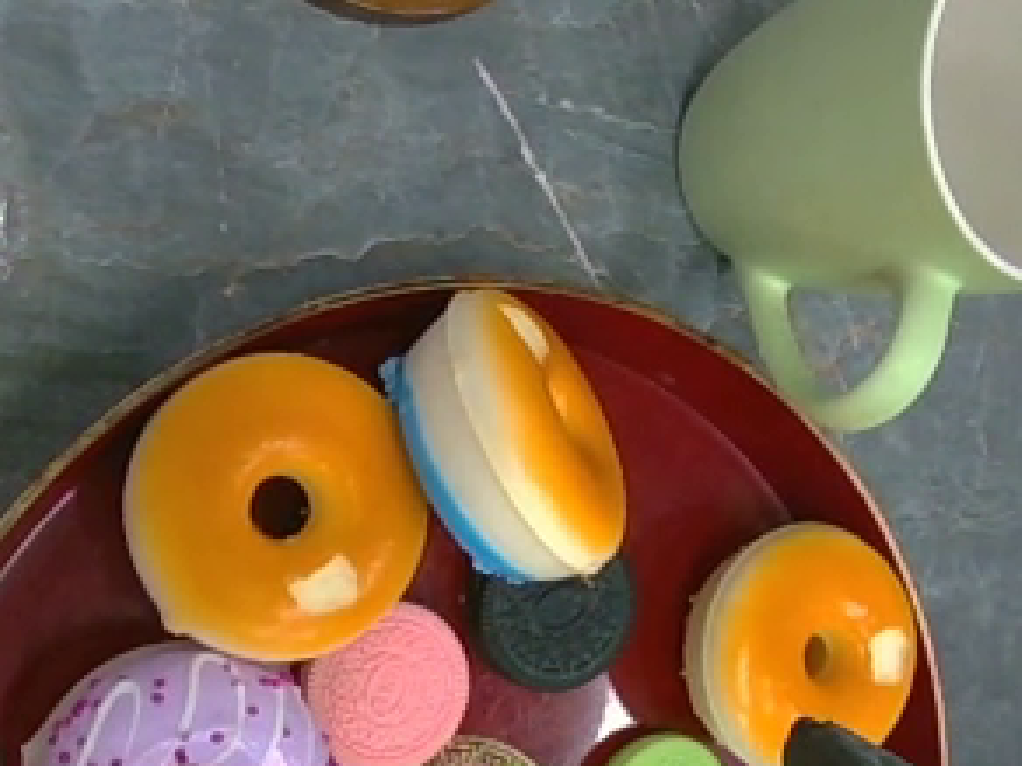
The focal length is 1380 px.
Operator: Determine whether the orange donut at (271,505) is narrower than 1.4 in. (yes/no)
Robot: no
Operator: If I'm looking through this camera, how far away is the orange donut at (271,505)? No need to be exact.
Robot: ~31 cm
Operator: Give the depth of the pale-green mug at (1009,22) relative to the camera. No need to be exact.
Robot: ~32 cm
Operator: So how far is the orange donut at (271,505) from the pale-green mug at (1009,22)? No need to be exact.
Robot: ~21 cm
